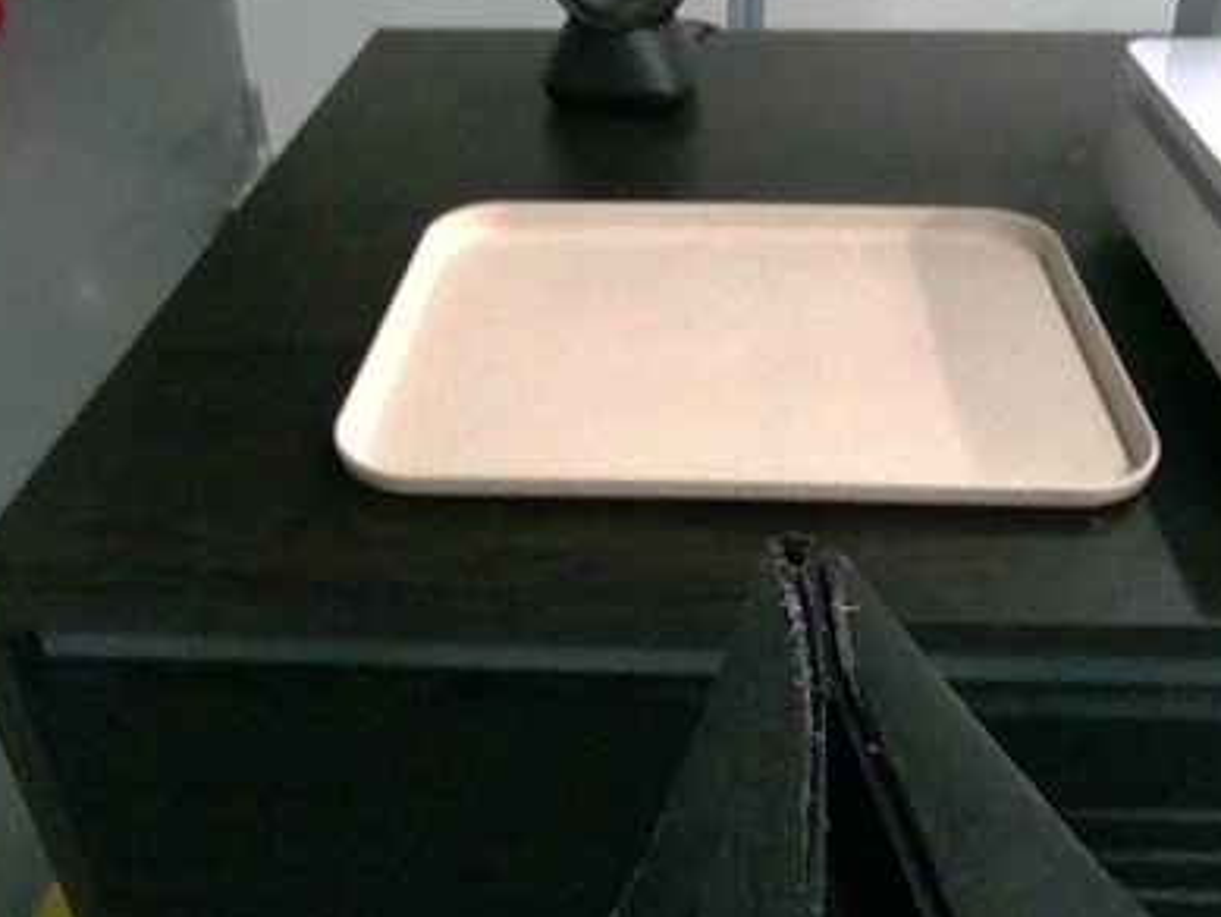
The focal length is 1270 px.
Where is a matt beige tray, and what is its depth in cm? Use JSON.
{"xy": [654, 350], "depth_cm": 53.5}
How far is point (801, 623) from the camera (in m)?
0.087
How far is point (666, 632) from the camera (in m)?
0.407
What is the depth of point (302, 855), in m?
0.456
